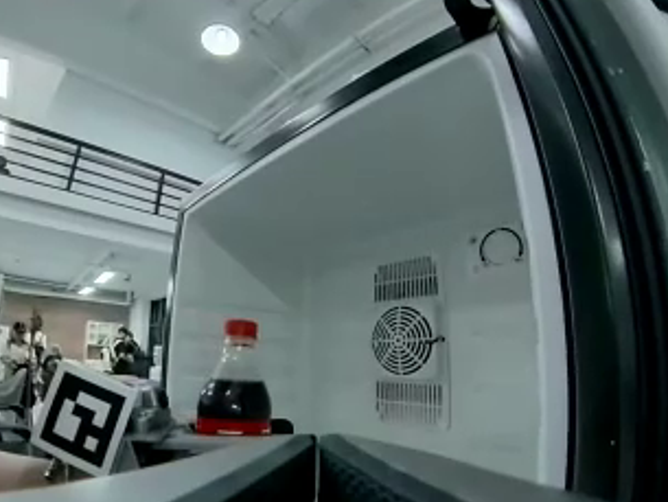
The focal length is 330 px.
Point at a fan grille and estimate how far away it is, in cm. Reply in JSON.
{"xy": [406, 340], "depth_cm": 37.9}
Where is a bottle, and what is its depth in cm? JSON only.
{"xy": [233, 389], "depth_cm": 24.8}
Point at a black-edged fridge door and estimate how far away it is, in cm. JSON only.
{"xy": [607, 229], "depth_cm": 7.6}
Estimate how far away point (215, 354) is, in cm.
39.6
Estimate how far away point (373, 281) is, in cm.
43.7
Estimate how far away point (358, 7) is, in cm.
330.0
